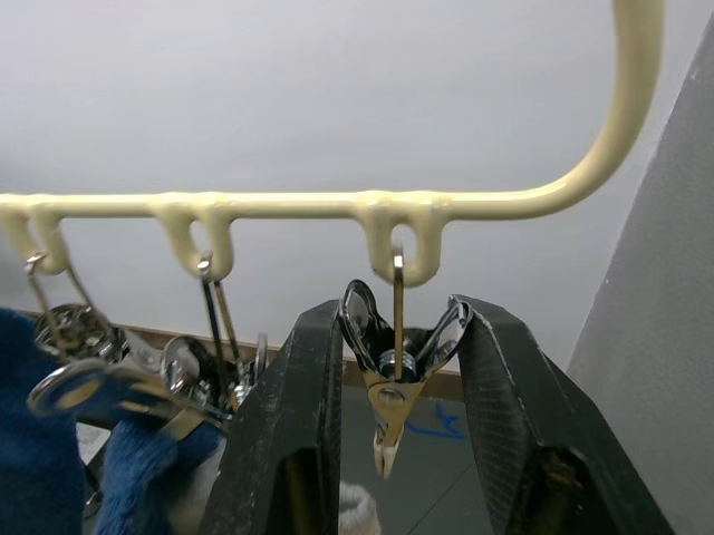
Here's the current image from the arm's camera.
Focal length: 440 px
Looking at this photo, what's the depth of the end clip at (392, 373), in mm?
107 millimetres
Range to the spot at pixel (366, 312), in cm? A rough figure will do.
10 centimetres
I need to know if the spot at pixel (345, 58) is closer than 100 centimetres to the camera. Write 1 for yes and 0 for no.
1
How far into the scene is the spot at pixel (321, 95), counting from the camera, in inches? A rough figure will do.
28 inches
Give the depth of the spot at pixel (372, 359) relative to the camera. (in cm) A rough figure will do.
10 centimetres
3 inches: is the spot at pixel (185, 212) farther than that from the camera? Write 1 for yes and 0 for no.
1
